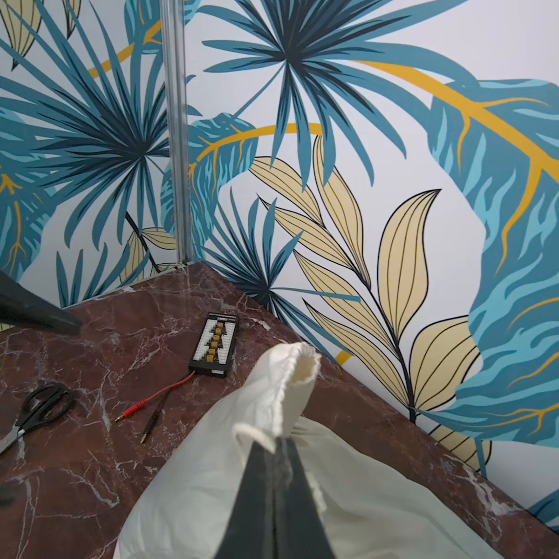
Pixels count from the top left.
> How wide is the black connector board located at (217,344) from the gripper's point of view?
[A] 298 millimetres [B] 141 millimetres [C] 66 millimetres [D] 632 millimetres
[C]
